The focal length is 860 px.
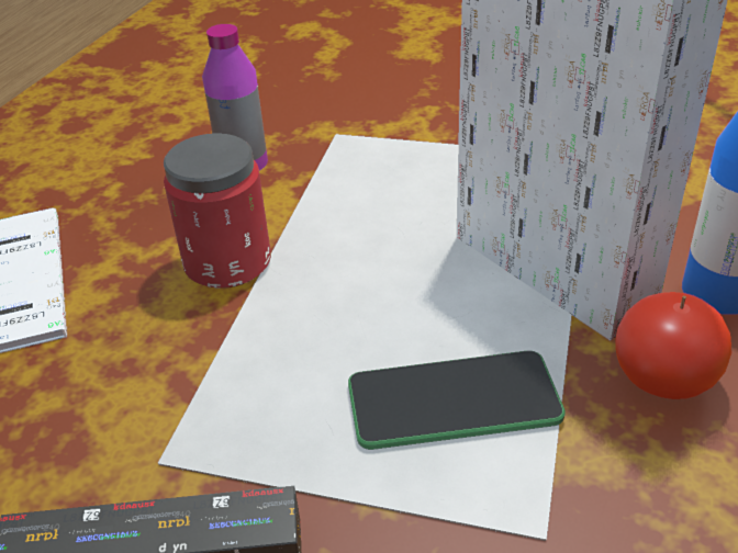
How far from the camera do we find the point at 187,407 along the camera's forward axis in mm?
657

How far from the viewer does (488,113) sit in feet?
2.269

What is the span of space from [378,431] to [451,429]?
2.06 inches

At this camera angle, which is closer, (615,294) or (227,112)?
(615,294)

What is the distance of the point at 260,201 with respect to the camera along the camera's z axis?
0.736 metres

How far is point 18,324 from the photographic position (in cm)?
72.4

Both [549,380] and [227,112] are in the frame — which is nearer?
[549,380]

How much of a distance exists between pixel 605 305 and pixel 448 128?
1.159 feet

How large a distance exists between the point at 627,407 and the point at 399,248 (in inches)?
10.02

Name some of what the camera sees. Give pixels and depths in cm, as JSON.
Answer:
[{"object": "phone", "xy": [454, 399], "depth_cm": 63.8}]

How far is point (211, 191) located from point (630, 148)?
32.1 centimetres

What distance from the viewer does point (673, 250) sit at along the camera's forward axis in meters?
0.778

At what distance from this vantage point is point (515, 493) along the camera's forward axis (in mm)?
583

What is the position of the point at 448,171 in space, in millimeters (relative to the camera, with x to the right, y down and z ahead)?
(81, -108, 890)

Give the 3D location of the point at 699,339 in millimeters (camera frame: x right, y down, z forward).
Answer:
(225, 43, 599)

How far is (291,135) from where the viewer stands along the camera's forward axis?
967mm

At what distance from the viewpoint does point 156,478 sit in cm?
60.6

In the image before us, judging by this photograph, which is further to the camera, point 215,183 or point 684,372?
point 215,183
